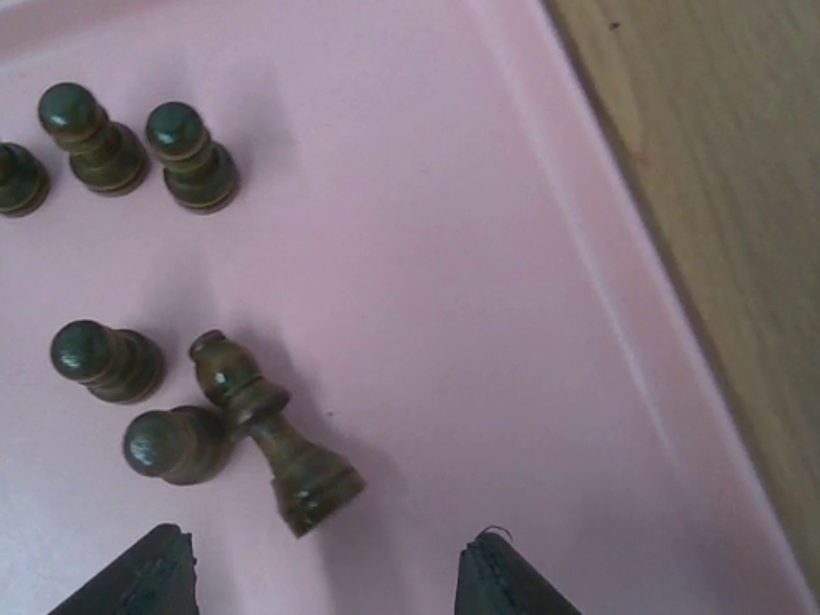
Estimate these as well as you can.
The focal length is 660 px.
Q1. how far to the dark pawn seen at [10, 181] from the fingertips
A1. 4.1 in

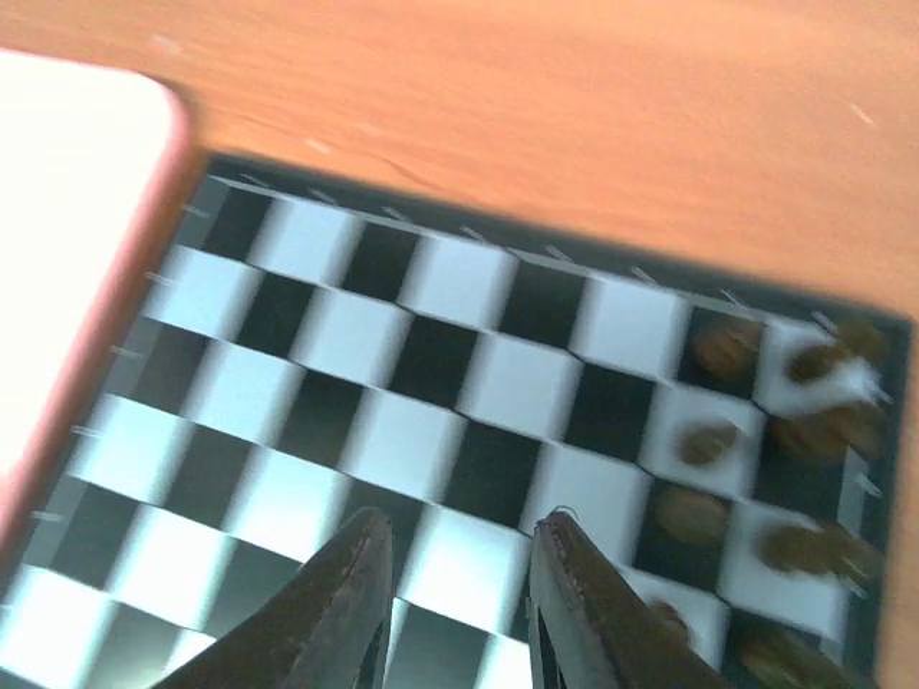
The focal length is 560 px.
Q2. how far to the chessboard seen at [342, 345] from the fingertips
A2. 5.0 in

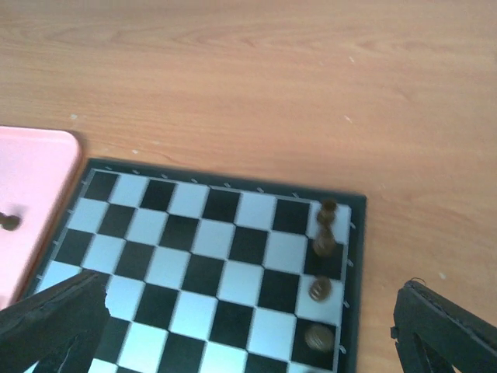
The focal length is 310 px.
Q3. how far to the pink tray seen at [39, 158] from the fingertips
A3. 13.9 in

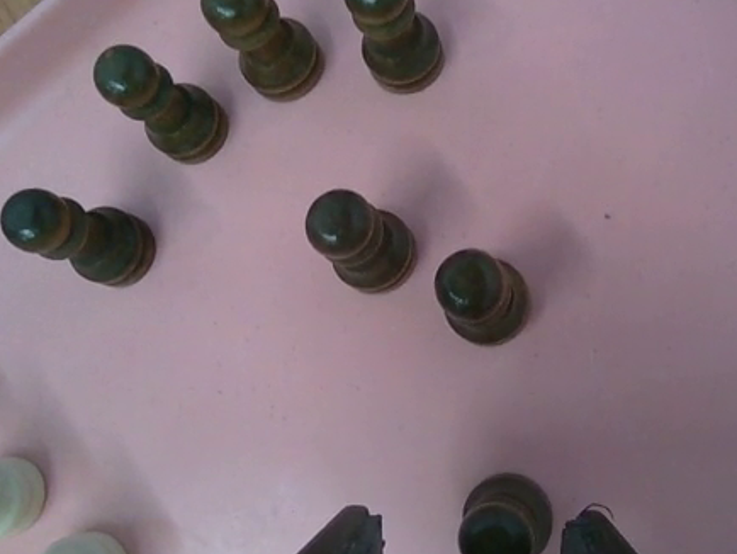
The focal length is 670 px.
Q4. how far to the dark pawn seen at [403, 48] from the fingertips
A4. 3.4 in

